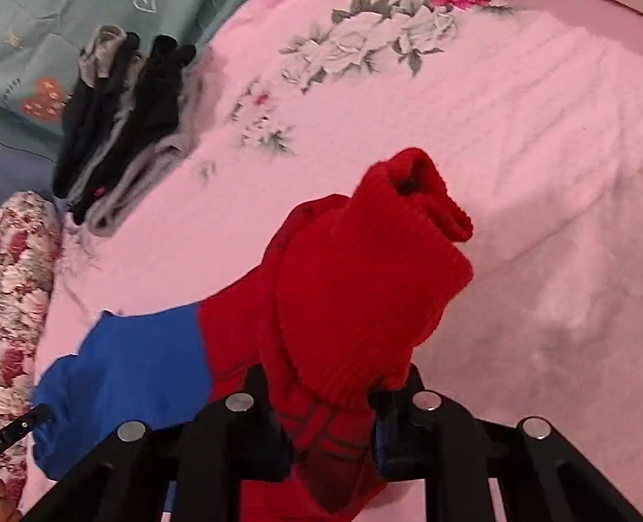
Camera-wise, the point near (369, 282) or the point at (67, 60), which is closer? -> point near (369, 282)
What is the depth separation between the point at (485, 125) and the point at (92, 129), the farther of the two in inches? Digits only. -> 6.5
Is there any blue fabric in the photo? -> Yes, there is.
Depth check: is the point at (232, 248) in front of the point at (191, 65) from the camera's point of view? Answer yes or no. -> yes
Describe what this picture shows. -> A black gripper holds a bunched red knitted item with blue fabric beside it, above a pink floral sheet with a pile of dark and grey fabric items near the top left.
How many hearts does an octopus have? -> Three hearts
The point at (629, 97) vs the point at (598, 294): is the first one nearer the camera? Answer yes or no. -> no
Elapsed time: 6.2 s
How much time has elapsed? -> 6.2 s
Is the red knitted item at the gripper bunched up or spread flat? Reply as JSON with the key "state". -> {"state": "bunched up"}
